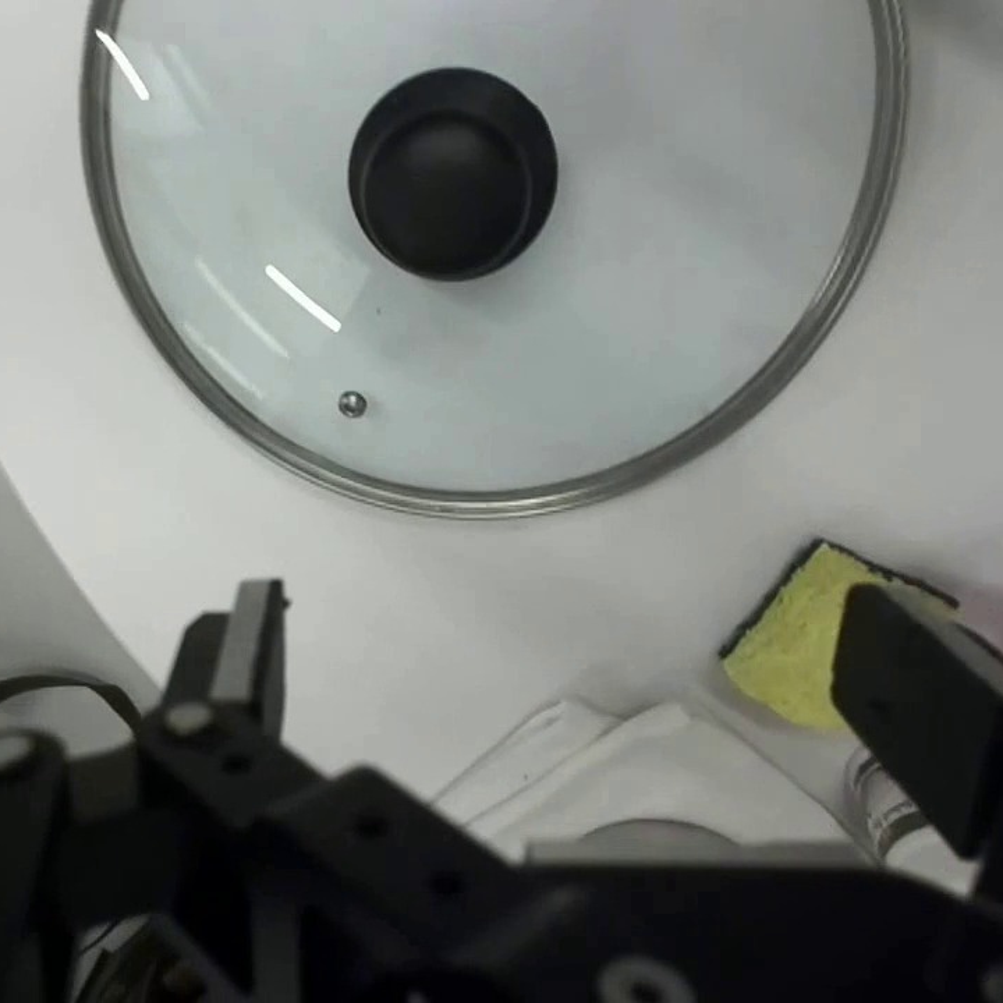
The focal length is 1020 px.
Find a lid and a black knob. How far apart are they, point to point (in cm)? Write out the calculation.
Lid: pixel (491, 224), depth ≈ 27.9 cm
Black knob: pixel (453, 151), depth ≈ 27.4 cm
Gap in the image plane ≈ 2.1 cm
Depth gap = 27.9 − 27.4 = 0.5 cm
Straight-line distance = √(gap in the image plane² + depth gap²) = √(2.1² + 0.5²) = 2.2 cm
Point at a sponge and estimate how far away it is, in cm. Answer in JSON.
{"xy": [775, 656], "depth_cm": 36.2}
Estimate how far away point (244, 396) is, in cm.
38.1
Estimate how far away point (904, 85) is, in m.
0.287
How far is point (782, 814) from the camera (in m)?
0.401
